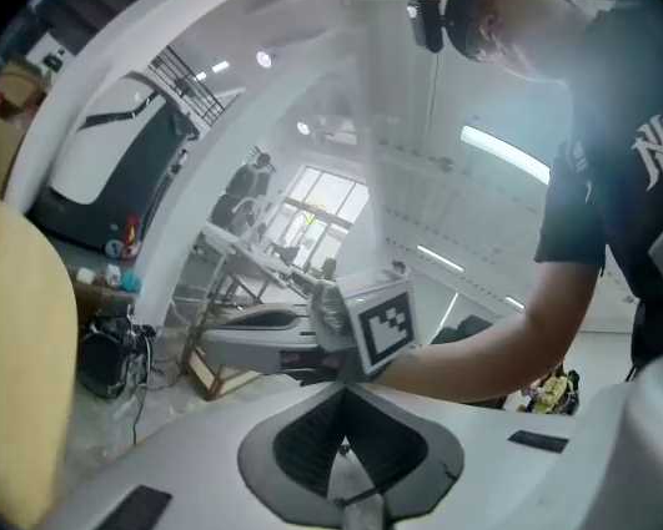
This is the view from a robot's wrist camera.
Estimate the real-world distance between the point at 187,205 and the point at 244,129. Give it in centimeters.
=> Close to 54.5 centimeters.
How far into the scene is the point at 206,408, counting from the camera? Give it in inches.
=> Its depth is about 27.4 inches.
